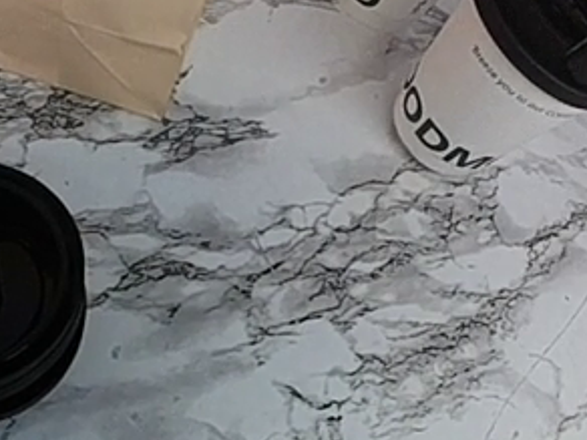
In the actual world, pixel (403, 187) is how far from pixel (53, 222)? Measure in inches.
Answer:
around 7.9 inches
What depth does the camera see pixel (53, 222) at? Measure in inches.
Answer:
around 9.1 inches
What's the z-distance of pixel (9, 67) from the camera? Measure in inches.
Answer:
around 12.2 inches
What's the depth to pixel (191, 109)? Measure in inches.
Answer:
around 13.4 inches
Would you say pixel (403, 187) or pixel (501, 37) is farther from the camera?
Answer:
pixel (403, 187)
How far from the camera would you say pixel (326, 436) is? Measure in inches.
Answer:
around 11.2 inches
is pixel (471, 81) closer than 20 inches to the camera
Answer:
yes
